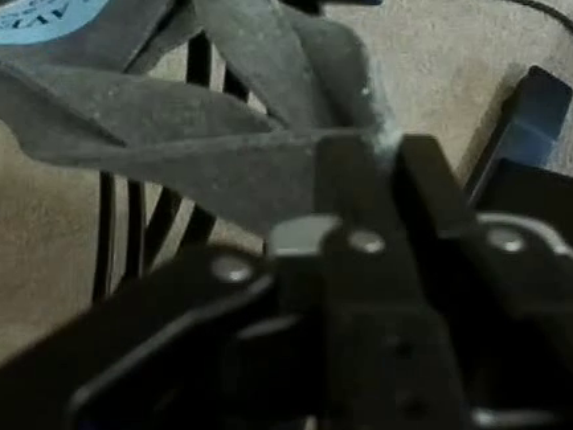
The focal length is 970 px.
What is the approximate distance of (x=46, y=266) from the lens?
49.10 inches

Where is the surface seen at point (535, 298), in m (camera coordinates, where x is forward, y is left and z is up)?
(0.116, -0.028, -0.009)

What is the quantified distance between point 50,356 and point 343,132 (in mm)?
80

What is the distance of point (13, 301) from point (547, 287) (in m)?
1.189

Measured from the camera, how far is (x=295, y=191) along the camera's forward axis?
174 mm

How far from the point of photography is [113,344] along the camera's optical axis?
0.346 feet

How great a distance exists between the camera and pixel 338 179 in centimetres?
15.5

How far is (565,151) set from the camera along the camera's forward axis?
148.1 cm

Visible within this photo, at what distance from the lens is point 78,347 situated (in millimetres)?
105

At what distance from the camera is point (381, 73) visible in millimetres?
1352

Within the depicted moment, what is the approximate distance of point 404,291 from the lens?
11.8cm

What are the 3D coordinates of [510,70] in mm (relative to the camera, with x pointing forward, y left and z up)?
(1422, -323, 211)

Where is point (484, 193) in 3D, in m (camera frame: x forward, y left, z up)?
(1.348, -0.268, 0.031)

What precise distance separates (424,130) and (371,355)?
4.318 ft

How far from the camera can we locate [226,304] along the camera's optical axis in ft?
0.376
